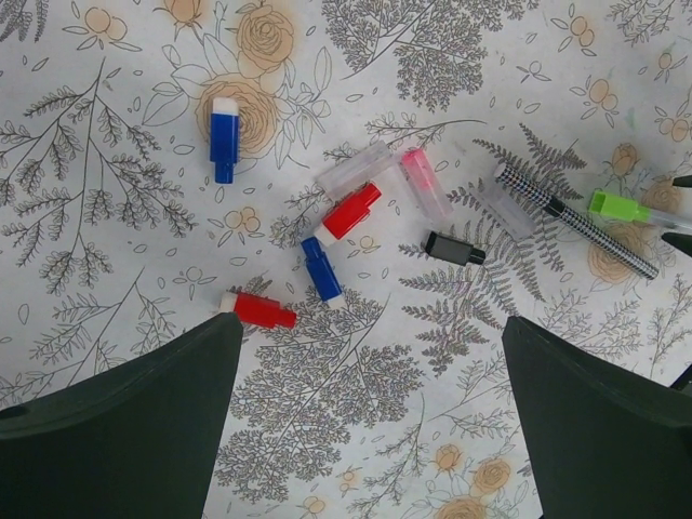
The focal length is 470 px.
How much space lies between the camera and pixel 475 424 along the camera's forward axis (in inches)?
11.94

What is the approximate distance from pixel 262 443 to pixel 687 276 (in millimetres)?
297

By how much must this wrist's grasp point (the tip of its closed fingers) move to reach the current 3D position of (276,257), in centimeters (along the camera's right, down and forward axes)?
(-4.7, -2.1, 10.9)

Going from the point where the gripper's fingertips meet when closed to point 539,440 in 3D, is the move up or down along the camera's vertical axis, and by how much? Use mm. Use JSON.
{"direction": "down", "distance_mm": 26}

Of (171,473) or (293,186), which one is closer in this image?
(171,473)

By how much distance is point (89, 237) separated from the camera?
0.803ft

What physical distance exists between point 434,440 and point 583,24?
264 millimetres

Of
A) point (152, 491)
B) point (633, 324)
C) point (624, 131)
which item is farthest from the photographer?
point (633, 324)

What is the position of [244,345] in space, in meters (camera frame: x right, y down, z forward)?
(-0.057, 0.049, 0.270)

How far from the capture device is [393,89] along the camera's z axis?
9.45 inches

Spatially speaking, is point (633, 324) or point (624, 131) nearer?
point (624, 131)

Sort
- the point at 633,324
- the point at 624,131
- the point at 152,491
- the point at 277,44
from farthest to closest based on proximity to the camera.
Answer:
the point at 633,324, the point at 624,131, the point at 277,44, the point at 152,491

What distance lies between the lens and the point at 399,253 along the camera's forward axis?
0.869ft

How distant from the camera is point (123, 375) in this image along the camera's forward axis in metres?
0.10

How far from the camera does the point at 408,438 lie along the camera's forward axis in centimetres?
30.0

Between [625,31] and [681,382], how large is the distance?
9.55 inches

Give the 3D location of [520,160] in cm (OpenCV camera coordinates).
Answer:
(9.9, -5.6, 25.7)

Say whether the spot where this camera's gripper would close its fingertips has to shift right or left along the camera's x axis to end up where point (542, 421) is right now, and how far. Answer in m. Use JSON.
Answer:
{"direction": "right", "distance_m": 0.040}

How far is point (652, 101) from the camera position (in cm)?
25.6

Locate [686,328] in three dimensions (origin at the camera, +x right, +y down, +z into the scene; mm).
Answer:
(235, 47, 301)

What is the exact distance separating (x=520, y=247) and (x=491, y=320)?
0.05 m

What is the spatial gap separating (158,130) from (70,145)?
41 millimetres

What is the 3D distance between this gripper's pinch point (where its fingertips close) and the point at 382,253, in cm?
11.8

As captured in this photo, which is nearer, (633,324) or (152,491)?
(152,491)

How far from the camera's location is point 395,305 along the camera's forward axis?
10.75 inches

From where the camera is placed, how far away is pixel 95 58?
22.3 cm

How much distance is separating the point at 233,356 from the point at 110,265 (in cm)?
14.0
